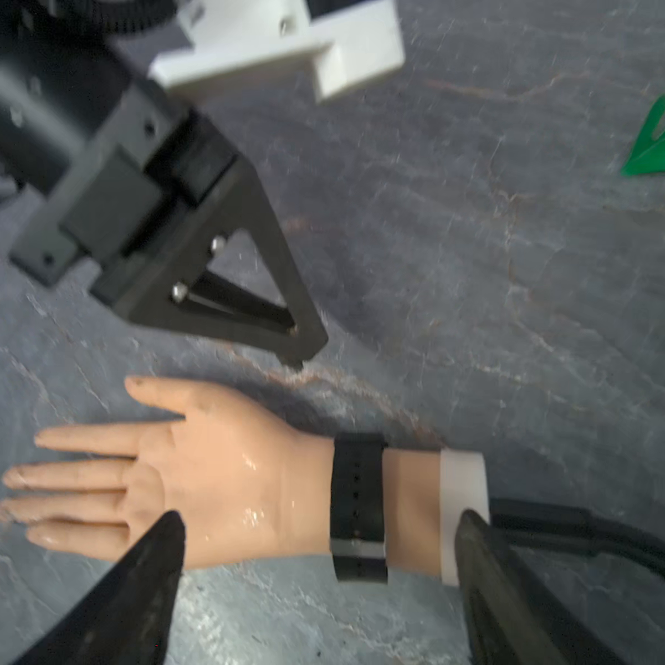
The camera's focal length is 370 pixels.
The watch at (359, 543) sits 57 mm from the gripper's fingertips.
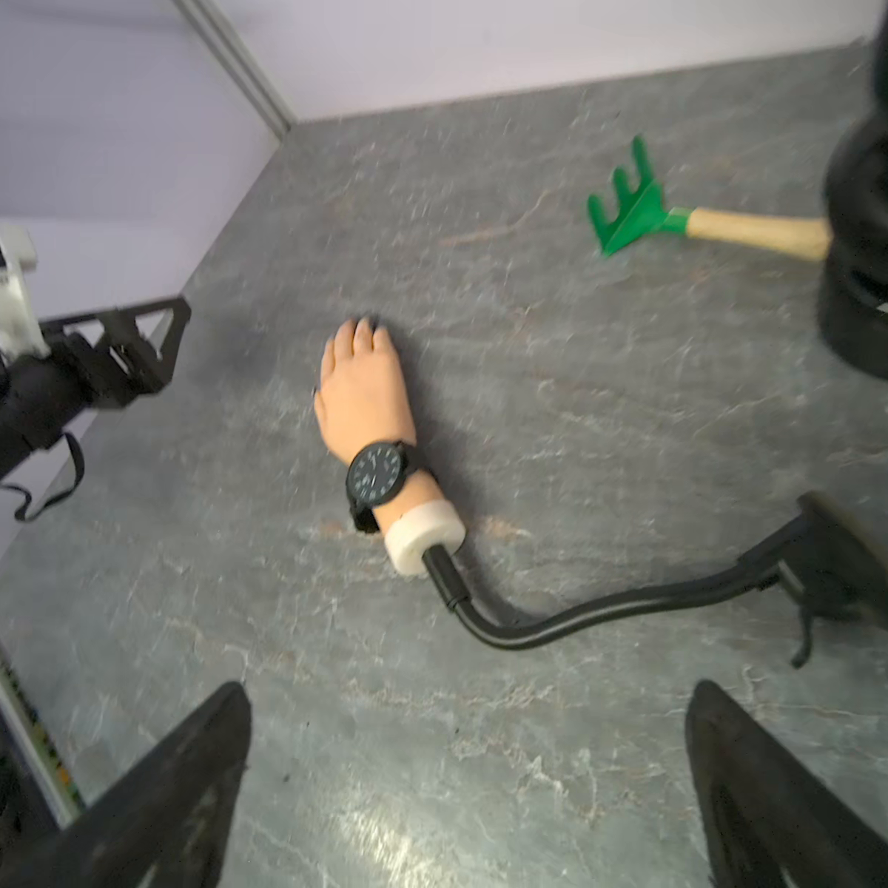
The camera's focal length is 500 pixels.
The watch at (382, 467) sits 229 mm from the gripper's fingertips.
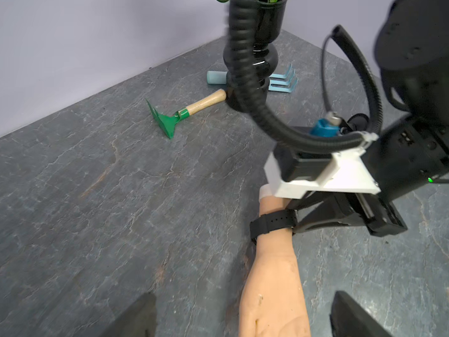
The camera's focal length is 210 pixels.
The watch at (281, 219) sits 177 mm from the gripper's fingertips.
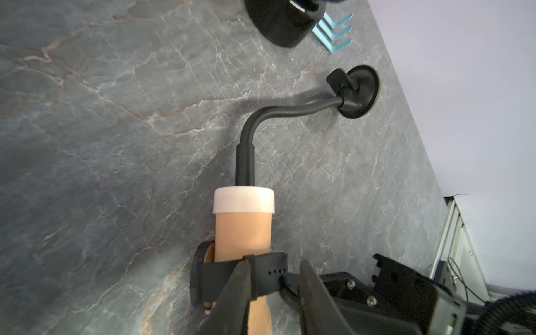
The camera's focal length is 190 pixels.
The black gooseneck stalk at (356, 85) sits 243 mm from the gripper's fingertips.
